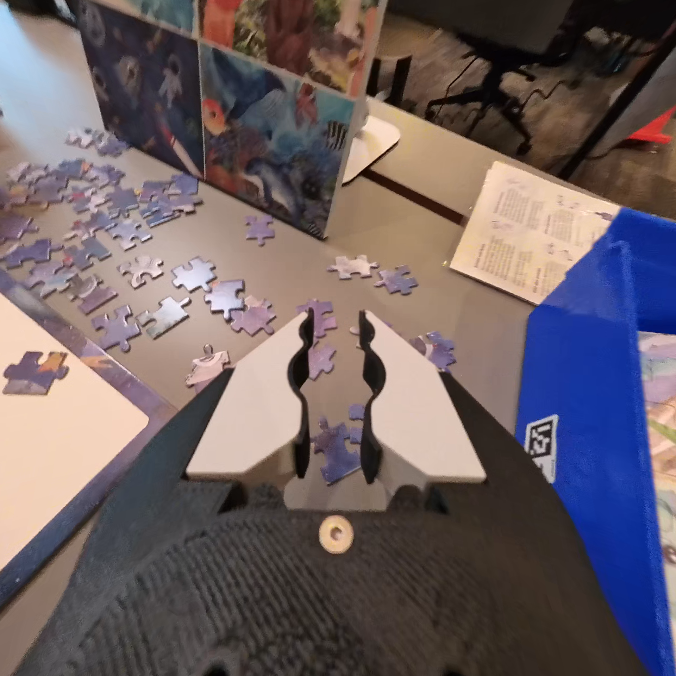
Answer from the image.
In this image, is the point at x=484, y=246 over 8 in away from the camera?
Yes

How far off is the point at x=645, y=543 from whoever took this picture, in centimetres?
9.4 cm

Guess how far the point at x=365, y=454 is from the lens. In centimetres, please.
7.9 cm

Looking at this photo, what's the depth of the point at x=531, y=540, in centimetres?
5.3 cm

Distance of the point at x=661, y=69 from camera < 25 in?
No

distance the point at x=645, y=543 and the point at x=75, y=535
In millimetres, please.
263 mm

